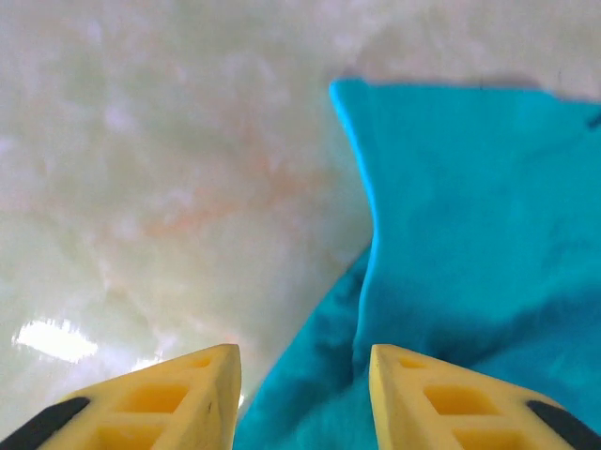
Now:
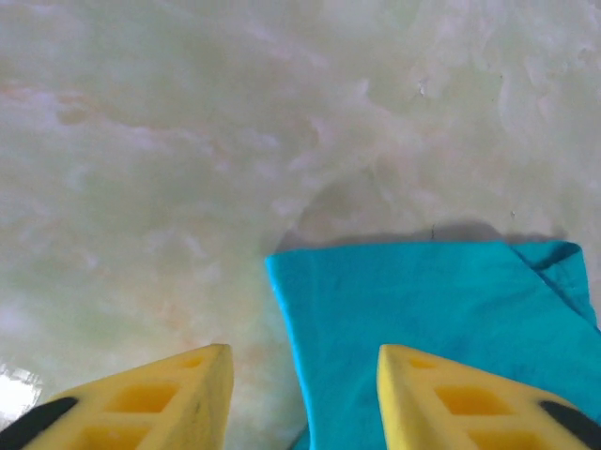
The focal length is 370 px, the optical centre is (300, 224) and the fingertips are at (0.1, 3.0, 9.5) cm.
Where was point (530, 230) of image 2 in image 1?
[578, 91]
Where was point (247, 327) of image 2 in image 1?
[312, 152]
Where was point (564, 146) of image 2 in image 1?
out of view
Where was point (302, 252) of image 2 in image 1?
[363, 84]
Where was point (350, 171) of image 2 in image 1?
[405, 13]
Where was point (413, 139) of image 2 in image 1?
out of view
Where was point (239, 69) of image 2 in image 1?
out of view
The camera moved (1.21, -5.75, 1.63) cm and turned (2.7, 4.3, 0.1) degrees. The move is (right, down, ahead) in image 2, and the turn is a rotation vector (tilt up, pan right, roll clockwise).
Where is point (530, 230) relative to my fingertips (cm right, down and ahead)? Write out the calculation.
Match in image 1: (578, 91)
Lens distortion: small
Without the rotation = (578, 91) rotated by (-2.7, -4.3, -0.1) degrees = (533, 116)
Disparity in y = 116 - 230 = -114 px
Pixels from centre = 116 - 224 = -108 px
Depth = (focal length * move down - pixels from centre * move ahead) / disparity = (370 * (-5.75) - (-108) * 1.63) / (-114) = (-2127.5 - (-176.04)) / (-114) = -1951.46 / (-114) = 17.1 cm
Right of the camera = (x - centre x) * depth / focal length = (530 - 300) * 17.1 / 370 = 10.6 cm
Down from the camera = (y - centre y) * depth / focal length = (230 - 224) * 17.1 / 370 = 0.3 cm
From the fingertips = (right, down, depth) - fingertips = (10.6, 0.3, 17.1) - (0.1, 3.0, 9.5) = (10.5, -2.7, 7.6) cm
Would the fingertips close on that exact spot? no
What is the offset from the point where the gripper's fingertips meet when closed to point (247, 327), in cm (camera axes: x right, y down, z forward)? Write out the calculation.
Match in image 1: (312, 152)
Lens distortion: small
Without the rotation = (312, 152) rotated by (-2.7, -4.3, -0.1) degrees = (284, 170)
Disparity in y = 170 - 327 = -157 px
Pixels from centre = 170 - 224 = -54 px
Depth = (focal length * move down - pixels from centre * move ahead) / disparity = (370 * (-5.75) - (-54) * 1.63) / (-157) = (-2127.5 - (-88.02)) / (-157) = -2039.48 / (-157) = 13.0 cm
Right of the camera = (x - centre x) * depth / focal length = (247 - 300) * 13.0 / 370 = -1.9 cm
Down from the camera = (y - centre y) * depth / focal length = (327 - 224) * 13.0 / 370 = 3.6 cm
From the fingertips = (right, down, depth) - fingertips = (-1.9, 3.6, 13.0) - (0.1, 3.0, 9.5) = (-2.0, 0.6, 3.5) cm
Would the fingertips close on that exact spot? no
